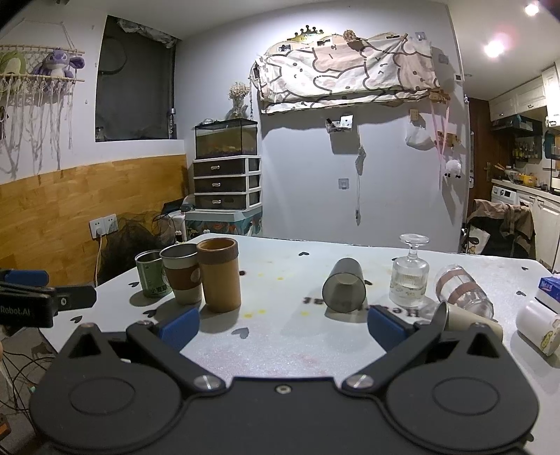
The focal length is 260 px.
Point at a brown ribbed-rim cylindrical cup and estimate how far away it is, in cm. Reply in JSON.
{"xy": [218, 253], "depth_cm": 40.1}
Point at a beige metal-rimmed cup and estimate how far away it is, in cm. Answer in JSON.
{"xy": [179, 258], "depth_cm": 41.6}
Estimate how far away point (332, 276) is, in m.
0.415
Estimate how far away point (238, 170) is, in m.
1.220
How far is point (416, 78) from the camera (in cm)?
93.2
